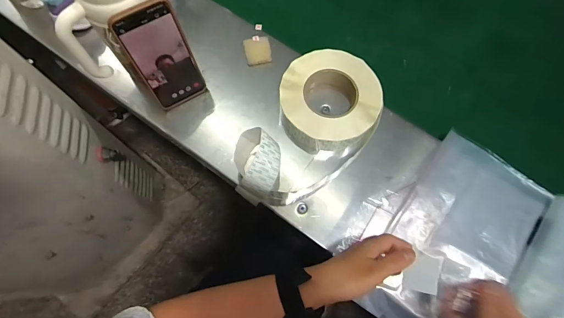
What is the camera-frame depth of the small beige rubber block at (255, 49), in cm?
55.4
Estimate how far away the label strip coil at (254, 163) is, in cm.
45.5
